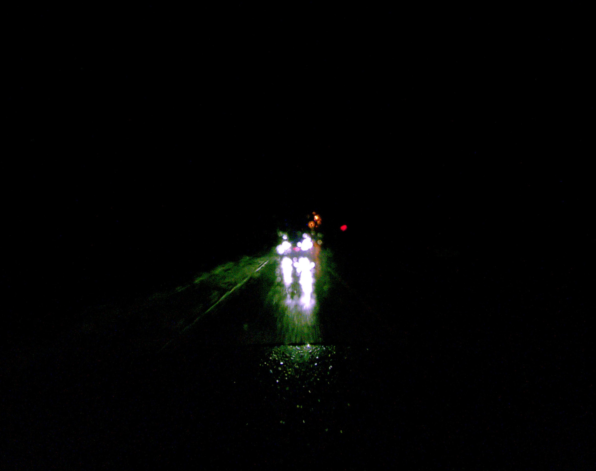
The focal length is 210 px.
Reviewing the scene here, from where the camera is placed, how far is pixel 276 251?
67.2 ft

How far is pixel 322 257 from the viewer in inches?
630

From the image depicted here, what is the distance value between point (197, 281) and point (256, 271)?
2901 millimetres

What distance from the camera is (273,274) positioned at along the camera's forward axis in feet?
29.2

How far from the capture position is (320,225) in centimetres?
6898

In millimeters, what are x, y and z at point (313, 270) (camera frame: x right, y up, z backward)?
(703, -1532, -9974)

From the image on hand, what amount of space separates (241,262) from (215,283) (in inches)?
191

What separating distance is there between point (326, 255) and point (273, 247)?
31.8 ft

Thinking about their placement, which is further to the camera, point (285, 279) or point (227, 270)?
point (227, 270)

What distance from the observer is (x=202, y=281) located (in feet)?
23.1

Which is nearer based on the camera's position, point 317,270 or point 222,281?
point 222,281

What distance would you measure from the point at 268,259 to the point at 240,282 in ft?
21.8

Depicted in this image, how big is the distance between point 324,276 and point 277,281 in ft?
6.29

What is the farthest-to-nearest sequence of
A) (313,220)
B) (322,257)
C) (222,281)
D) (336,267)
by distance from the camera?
(313,220) → (322,257) → (336,267) → (222,281)

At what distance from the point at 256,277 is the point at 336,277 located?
319 cm

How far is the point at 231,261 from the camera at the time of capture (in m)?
11.9

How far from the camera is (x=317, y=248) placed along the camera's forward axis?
26902 millimetres

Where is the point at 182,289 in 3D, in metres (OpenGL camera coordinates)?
(-3.29, -1.46, -5.89)

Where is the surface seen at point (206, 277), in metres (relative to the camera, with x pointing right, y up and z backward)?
(-3.41, -1.44, -7.70)

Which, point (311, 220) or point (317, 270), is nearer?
point (317, 270)

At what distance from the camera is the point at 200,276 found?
301 inches

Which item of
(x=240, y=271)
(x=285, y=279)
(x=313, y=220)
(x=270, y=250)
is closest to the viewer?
(x=285, y=279)

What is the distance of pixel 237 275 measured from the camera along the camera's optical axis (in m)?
8.42
